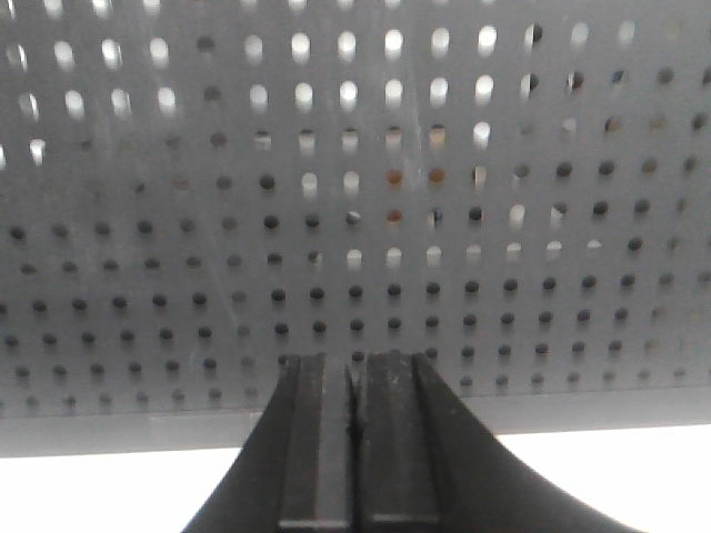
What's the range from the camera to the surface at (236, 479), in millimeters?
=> 71
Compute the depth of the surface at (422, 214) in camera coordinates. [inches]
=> 8.0
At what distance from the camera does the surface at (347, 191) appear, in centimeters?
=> 19.8
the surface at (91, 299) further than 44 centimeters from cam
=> no
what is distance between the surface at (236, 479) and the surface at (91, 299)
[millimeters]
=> 166
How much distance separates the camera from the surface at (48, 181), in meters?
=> 0.195
